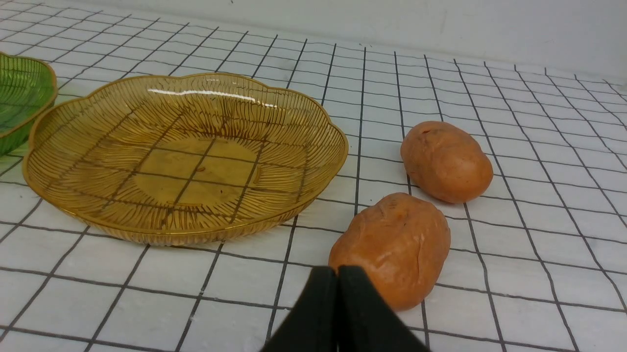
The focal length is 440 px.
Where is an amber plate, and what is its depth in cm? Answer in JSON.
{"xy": [59, 121], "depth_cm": 37.8}
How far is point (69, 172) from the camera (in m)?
0.361
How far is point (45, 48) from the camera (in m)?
0.577
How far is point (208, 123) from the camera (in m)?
0.459
